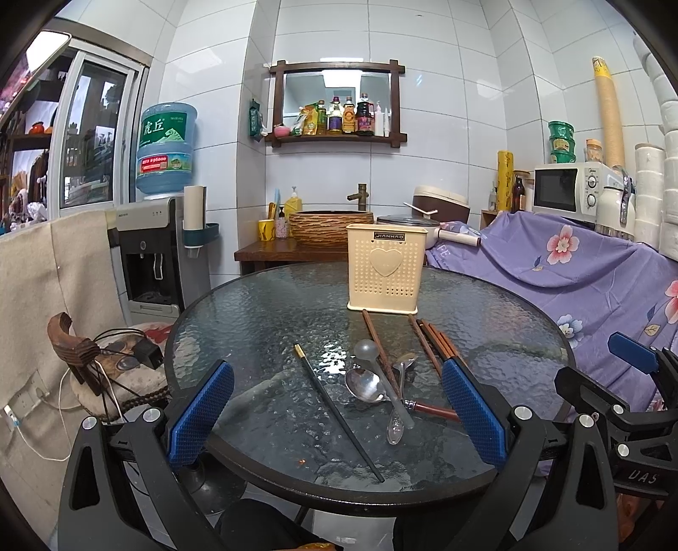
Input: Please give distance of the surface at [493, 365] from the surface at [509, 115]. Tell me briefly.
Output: Approximately 167.1 cm.
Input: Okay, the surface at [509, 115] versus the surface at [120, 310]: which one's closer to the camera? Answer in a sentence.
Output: The surface at [120, 310] is closer.
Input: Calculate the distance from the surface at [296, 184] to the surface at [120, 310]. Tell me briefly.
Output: Best guess: 112.8 cm.
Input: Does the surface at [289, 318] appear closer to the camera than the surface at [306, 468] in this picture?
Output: no
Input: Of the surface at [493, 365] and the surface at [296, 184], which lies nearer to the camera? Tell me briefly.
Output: Closer: the surface at [493, 365]
